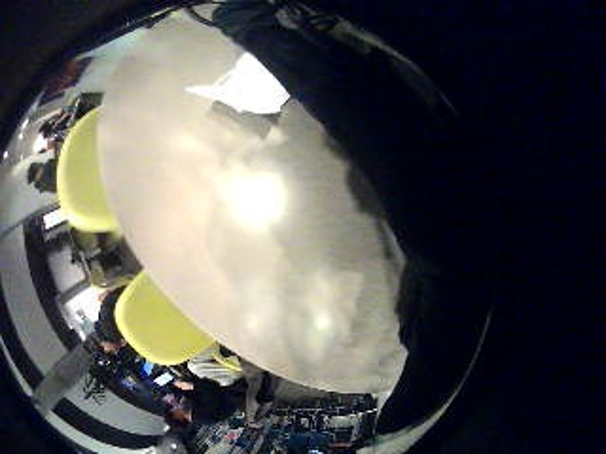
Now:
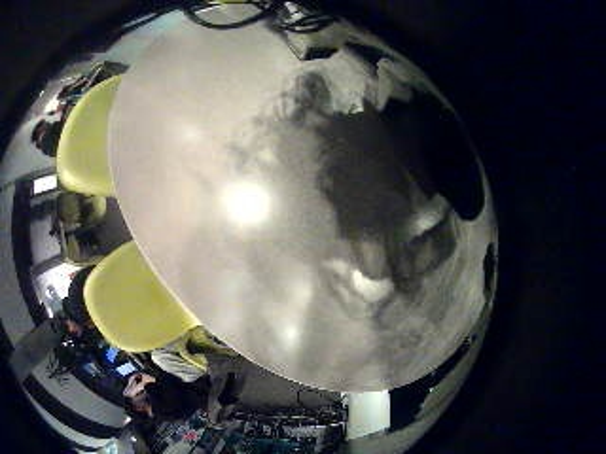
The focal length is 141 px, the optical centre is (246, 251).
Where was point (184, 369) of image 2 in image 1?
[220, 374]
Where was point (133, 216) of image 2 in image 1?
[147, 261]
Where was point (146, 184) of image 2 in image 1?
[151, 233]
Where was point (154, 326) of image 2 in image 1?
[187, 337]
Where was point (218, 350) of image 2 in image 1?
hidden
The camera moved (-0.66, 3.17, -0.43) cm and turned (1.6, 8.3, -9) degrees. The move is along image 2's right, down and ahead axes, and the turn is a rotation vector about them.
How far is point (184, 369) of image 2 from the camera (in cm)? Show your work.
Same point in image 1: (220, 374)
Lens distortion: too large to triangulate
Estimated depth ≈ 82.8 cm
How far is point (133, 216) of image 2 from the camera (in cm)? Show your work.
Same point in image 1: (147, 261)
Lens distortion: too large to triangulate
Estimated depth ≈ 11.7 cm
